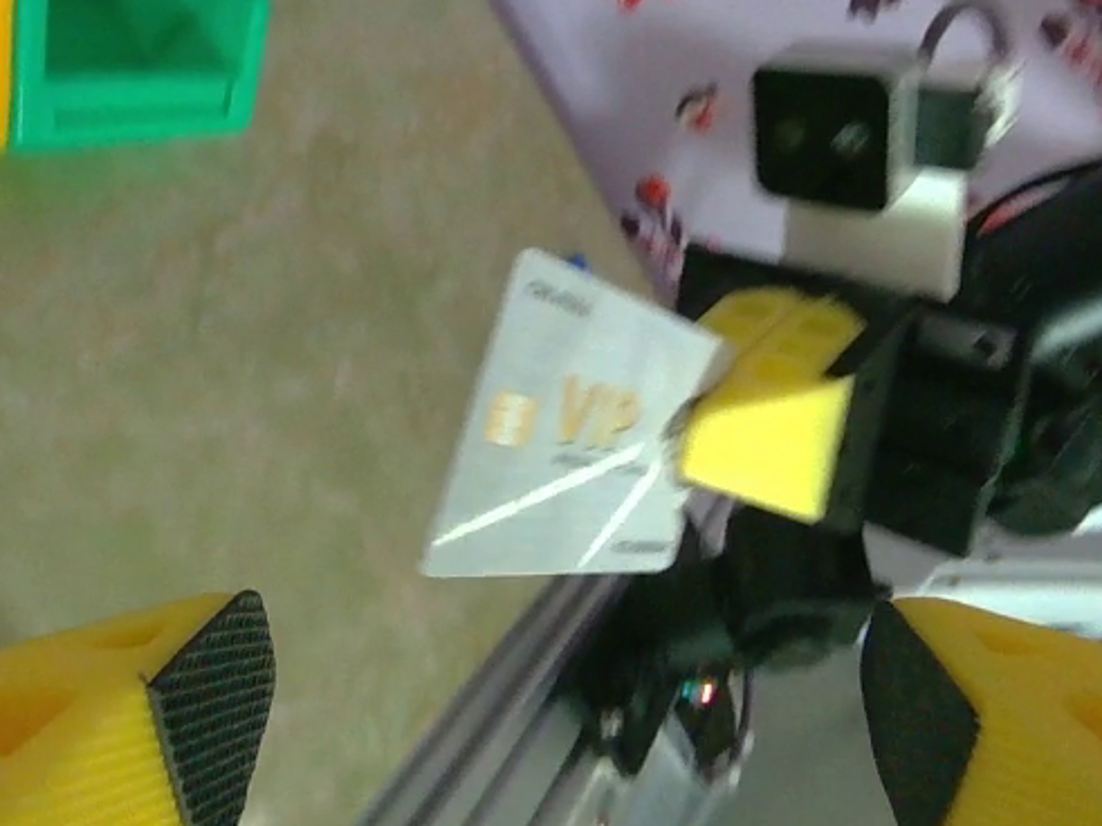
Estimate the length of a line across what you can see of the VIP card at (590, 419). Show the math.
True span: about 5.4 cm
Edge pixels: (543, 574), (629, 295)
Apparent span = sqrt((629 - 543)^2 + (574 - 295)^2) = 292 px
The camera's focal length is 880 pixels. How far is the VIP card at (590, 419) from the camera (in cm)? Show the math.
Depth = focal length * true span / apparent span = 880 * 5.4 / 292 = 16.3 cm
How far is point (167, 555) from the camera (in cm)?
34.2
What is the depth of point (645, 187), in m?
0.815
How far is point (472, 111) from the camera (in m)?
0.663
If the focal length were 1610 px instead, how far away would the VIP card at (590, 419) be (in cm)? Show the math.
Depth = focal length * true span / apparent span = 1610 * 5.4 / 292 = 29.8 cm
